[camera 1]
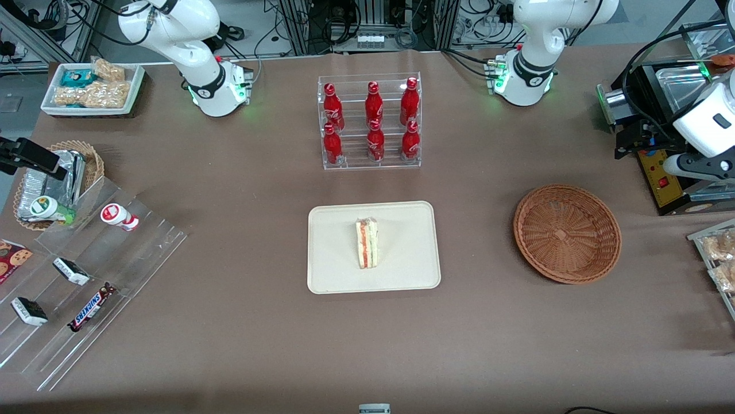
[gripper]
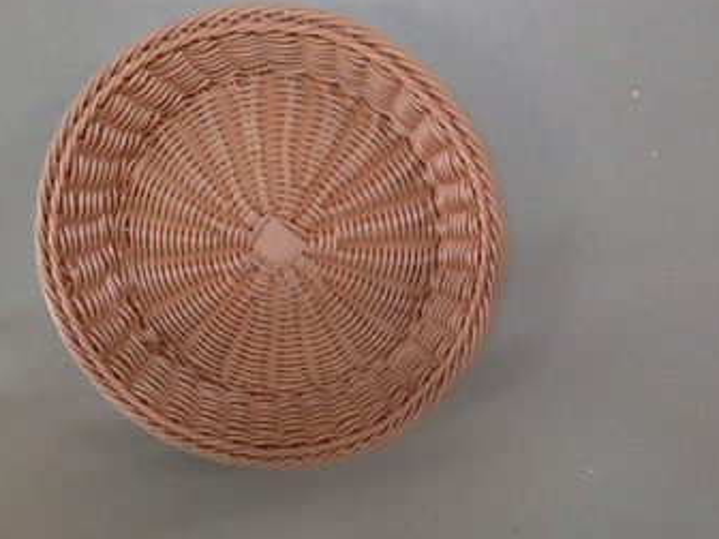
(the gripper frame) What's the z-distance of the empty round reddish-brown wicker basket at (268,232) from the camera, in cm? 56.2 centimetres
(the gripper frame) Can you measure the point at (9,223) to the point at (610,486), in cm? 47.5 centimetres
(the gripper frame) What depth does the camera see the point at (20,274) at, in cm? 58.2 centimetres
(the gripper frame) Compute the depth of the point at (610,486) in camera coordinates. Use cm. 61.7 centimetres
